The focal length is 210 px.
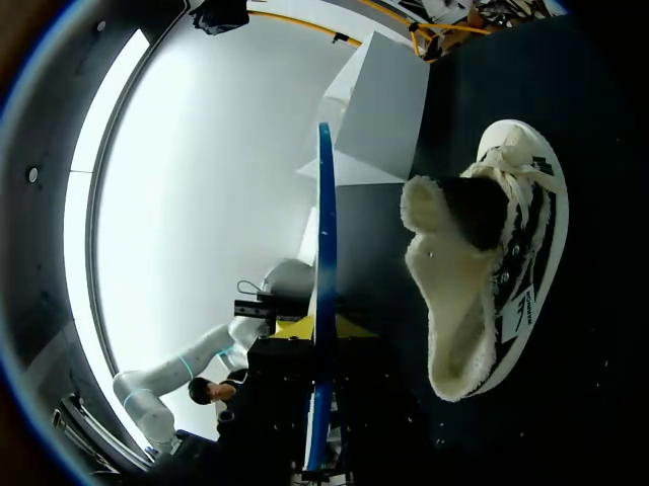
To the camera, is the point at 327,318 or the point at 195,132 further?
the point at 195,132

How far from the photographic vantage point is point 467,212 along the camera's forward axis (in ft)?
0.31

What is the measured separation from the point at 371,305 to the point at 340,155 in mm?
253

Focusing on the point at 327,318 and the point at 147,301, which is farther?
the point at 147,301

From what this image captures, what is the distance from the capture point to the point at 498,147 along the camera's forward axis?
118 mm

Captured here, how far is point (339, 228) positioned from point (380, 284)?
26.5 cm

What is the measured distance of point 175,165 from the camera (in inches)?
46.49

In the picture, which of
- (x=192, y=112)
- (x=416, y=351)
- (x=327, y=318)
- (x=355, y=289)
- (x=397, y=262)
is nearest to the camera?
(x=327, y=318)

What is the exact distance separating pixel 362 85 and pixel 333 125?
1.203 ft

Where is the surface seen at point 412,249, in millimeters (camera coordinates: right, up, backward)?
(65, -6, -151)

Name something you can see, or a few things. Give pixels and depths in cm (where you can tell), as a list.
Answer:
- shoe (493,303): 8.8 cm
- insole (321,243)

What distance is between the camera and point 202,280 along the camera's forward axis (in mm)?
1411

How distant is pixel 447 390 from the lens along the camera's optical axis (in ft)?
0.41

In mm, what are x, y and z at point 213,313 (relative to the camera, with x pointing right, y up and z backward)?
(-899, -582, -1485)

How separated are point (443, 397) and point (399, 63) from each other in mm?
491

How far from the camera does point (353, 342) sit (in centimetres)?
8.3

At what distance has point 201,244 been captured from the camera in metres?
1.36

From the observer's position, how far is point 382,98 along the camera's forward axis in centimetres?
29.0
